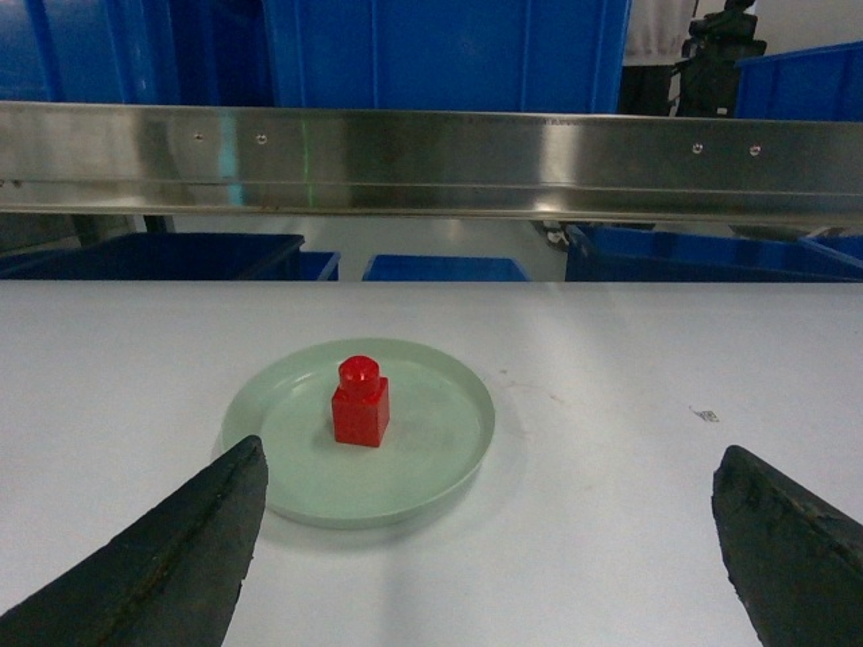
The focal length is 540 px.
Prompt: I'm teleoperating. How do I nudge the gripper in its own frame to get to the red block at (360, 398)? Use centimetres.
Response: Using the gripper's own axes, the move from the fingertips to the red block at (360, 398) is 6.4 centimetres to the left, 13.8 centimetres down and 20.0 centimetres forward.

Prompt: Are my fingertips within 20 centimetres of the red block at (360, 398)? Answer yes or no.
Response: No.

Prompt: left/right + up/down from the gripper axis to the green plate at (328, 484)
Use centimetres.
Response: It's 8.2 centimetres to the left and 17.8 centimetres down in the gripper's frame.

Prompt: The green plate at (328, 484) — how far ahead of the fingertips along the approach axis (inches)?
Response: 6.5 inches or so.

